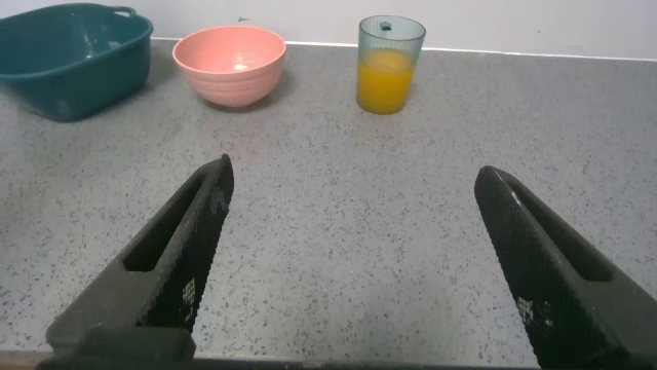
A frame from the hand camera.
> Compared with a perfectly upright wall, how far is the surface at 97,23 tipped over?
~23°
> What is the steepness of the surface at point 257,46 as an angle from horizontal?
~71°
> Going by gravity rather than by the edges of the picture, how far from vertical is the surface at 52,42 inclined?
~20°
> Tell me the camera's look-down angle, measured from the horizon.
~45°
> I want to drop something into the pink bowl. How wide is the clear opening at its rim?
~5.6 inches
